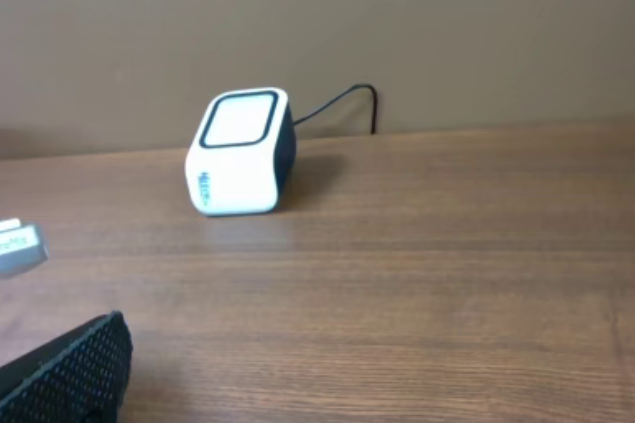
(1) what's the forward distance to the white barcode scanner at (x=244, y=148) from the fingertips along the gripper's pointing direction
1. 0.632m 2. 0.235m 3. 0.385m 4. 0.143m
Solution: 3
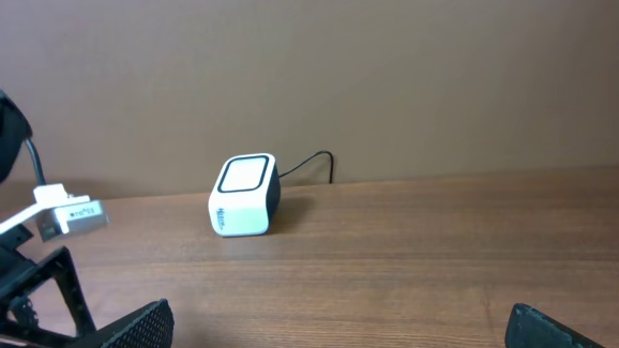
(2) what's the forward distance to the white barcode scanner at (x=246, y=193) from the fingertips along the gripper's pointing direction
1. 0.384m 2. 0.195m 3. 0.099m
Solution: 1
